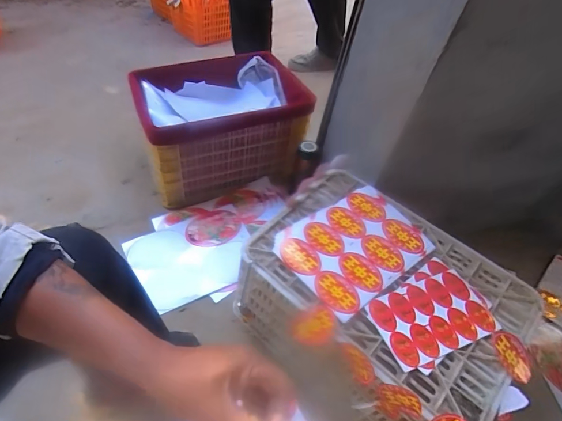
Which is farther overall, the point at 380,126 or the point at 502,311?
the point at 380,126

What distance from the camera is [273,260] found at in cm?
69.4

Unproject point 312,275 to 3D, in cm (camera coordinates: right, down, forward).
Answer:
(5.2, 11.9, 67.3)

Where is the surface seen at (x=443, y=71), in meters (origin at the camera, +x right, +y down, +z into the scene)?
(0.265, -0.233, 0.653)

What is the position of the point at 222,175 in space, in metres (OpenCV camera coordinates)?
(-0.183, -0.107, 1.092)

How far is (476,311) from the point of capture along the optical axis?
679mm

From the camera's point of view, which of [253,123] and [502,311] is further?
[253,123]

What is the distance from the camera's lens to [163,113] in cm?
95.4

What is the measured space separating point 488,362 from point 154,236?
2.628 ft

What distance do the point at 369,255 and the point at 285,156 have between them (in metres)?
0.54

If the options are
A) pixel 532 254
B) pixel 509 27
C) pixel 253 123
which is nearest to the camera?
pixel 509 27

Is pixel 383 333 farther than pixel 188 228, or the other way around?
pixel 188 228

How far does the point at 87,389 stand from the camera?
69.1 centimetres

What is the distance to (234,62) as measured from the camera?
1.18m

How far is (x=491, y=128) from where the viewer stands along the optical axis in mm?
784

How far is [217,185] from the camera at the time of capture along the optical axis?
1.11 metres

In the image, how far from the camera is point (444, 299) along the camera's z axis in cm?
68.5

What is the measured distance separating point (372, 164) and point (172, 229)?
560 mm

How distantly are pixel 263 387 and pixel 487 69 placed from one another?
63.7 centimetres

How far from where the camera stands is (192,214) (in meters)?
1.05

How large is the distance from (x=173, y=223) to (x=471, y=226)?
2.679ft

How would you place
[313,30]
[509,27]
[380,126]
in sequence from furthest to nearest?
[313,30] > [380,126] > [509,27]

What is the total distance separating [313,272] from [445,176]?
1.422 ft
